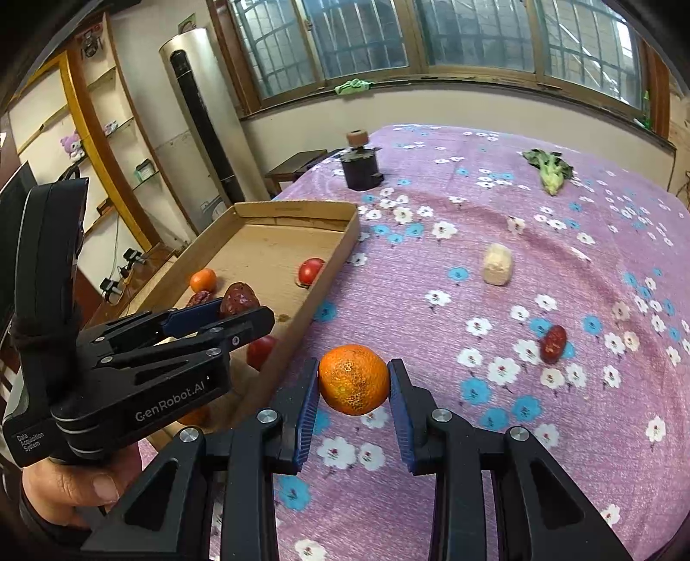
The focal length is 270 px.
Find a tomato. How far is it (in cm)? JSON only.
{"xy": [312, 266], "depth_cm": 24.4}
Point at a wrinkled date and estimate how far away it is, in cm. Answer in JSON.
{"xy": [552, 345], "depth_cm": 15.1}
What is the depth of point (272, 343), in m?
0.199
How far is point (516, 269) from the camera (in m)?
0.221
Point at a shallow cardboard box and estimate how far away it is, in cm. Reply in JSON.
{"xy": [259, 244], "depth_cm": 32.9}
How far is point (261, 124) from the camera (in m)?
1.585
